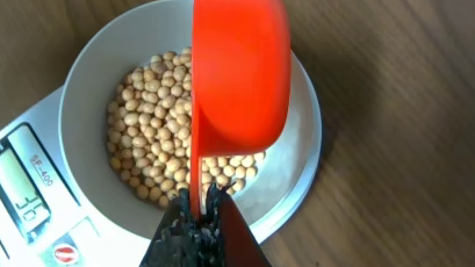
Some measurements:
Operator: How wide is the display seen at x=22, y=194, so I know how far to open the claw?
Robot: I'd estimate 19 millimeters.
